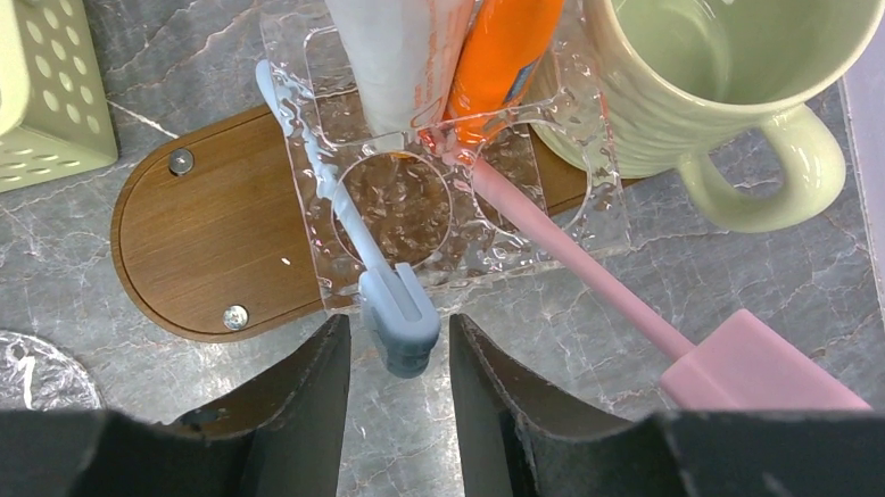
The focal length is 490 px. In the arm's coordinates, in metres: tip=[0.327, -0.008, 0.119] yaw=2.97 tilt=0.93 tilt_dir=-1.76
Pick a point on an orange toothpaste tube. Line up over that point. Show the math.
Orange toothpaste tube: pixel (515, 22)
Going straight down, the gripper lands at: (399, 322)
Gap right in the image ~ 0.029 m
Gap up in the image ~ 0.075 m
Image right, in the arm's axes = (cos(yaw), sin(yaw)) = (cos(2.97), sin(2.97)) = (-0.985, 0.171)
Image up, in the arm's axes = (-sin(yaw), cos(yaw)) = (-0.171, -0.985)
Move = gap right * image right + gap up * image up = 0.029 * (-0.985, 0.171) + 0.075 * (-0.171, -0.985) = (-0.041, -0.069) m
Goal = tip + move = (0.327, -0.008) + (-0.041, -0.069) = (0.286, -0.077) m
Distance to move = sqrt((-0.041)**2 + (-0.069)**2) = 0.080 m
Lined up to begin with (within 0.02 m)? 0.080 >= 0.02, so no
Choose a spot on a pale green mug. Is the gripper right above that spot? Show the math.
Pale green mug: pixel (717, 60)
Going straight down, the gripper lands at: (399, 322)
Gap right in the image ~ 0.146 m
Gap up in the image ~ 0.114 m
Image right, in the arm's axes = (cos(yaw), sin(yaw)) = (cos(2.97), sin(2.97)) = (-0.985, 0.171)
Image up, in the arm's axes = (-sin(yaw), cos(yaw)) = (-0.171, -0.985)
Move = gap right * image right + gap up * image up = 0.146 * (-0.985, 0.171) + 0.114 * (-0.171, -0.985) = (-0.163, -0.087) m
Goal = tip + move = (0.327, -0.008) + (-0.163, -0.087) = (0.164, -0.095) m
Distance to move = sqrt((-0.163)**2 + (-0.087)**2) = 0.185 m
Lined up (within 0.02 m)? 0.185 >= 0.02, so no
